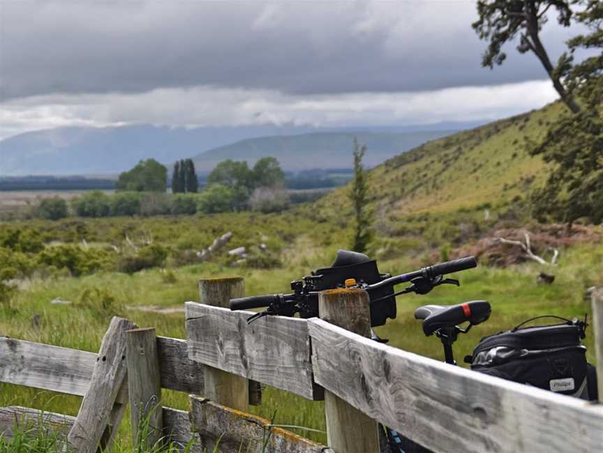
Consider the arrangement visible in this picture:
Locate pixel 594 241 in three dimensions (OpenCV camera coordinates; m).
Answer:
(8.73, 0.45, 25.02)

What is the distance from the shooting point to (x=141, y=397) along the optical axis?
4.94m

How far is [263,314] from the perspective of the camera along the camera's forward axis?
3.89m

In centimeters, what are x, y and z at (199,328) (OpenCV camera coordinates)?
(-57, 57, 469)

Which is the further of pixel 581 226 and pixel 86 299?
pixel 581 226

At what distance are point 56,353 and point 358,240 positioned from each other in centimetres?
2231

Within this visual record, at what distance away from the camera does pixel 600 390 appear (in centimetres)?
175

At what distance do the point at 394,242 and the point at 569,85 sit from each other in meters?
21.2

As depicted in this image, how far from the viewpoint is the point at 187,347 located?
4.89 meters

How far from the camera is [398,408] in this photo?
2582 mm

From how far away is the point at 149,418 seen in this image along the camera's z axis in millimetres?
4562

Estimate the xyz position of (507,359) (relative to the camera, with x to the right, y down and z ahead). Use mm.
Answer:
(833, 537, 3385)

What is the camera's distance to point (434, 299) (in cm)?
1898

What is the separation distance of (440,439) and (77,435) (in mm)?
3243

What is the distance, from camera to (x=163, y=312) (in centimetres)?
1808

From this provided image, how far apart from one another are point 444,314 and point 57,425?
9.11 feet

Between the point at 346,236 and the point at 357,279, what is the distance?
27991 millimetres

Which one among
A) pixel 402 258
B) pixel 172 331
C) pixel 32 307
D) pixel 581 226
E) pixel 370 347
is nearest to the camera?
pixel 370 347

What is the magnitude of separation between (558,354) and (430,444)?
1211mm

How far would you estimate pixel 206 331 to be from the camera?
4.62 m

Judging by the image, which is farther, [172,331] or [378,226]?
[378,226]

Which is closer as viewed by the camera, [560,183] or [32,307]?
[32,307]

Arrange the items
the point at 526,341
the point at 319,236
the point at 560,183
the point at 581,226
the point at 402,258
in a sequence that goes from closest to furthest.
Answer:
the point at 526,341
the point at 560,183
the point at 581,226
the point at 402,258
the point at 319,236
